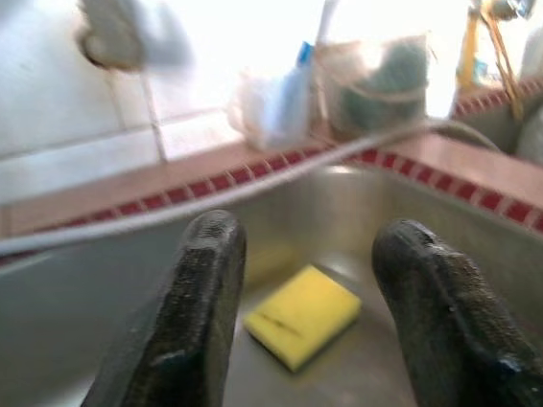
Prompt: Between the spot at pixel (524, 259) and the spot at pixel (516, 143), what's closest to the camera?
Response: the spot at pixel (524, 259)

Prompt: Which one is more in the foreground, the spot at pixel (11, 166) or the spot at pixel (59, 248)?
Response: the spot at pixel (59, 248)

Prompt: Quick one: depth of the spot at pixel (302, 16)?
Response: about 320 mm

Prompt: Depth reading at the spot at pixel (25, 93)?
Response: about 301 mm

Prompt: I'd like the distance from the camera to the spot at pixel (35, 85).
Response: about 302 mm

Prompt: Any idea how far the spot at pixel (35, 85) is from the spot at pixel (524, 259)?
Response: about 384 mm

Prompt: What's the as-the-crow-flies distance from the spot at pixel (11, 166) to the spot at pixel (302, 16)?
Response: about 267 mm

